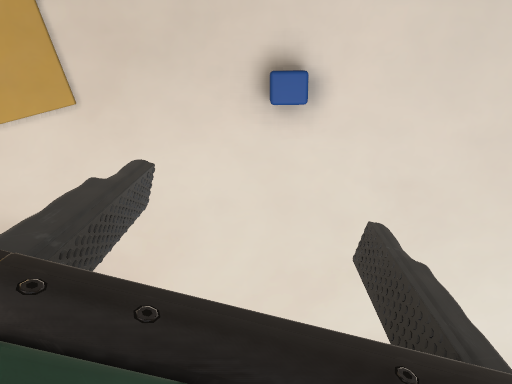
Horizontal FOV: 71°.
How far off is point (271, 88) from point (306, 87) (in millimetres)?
35

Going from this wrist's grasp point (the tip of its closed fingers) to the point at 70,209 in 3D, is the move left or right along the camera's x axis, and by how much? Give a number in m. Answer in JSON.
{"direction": "left", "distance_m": 0.059}

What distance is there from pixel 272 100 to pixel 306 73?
0.042 m

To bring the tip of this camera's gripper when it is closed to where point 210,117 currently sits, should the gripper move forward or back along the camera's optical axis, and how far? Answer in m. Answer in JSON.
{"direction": "forward", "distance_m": 0.214}

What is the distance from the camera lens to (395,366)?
0.070 metres

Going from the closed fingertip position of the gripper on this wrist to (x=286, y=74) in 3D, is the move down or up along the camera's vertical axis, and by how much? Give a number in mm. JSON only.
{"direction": "up", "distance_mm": 126}

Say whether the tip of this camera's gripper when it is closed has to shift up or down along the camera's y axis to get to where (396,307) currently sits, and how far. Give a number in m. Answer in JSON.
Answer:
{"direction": "down", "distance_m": 0.032}

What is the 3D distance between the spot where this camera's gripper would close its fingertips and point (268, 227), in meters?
0.259

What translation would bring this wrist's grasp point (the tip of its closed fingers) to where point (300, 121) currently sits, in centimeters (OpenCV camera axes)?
(4.8, -8.9, 21.4)

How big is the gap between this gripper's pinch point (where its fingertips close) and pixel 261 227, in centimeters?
25.9

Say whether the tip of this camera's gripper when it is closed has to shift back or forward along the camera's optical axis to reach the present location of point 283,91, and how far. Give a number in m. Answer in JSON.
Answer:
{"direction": "forward", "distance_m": 0.172}

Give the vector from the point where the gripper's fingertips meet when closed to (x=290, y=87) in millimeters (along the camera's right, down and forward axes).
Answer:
(33, -114, 170)

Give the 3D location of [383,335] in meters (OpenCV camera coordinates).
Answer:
(0.174, 0.196, 0.492)

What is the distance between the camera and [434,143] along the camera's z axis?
15.95 inches

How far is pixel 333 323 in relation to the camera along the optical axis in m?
0.487

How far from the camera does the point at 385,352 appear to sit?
0.074 m

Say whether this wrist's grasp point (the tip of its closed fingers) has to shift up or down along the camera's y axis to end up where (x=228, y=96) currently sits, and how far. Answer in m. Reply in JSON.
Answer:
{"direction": "up", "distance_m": 0.115}

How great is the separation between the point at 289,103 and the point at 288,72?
30mm

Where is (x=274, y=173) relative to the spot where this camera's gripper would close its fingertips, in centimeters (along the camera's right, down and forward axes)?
(2.1, -3.3, 23.4)

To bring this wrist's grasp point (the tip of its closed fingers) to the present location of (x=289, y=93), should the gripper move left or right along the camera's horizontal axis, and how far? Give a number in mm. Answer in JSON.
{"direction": "right", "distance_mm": 32}
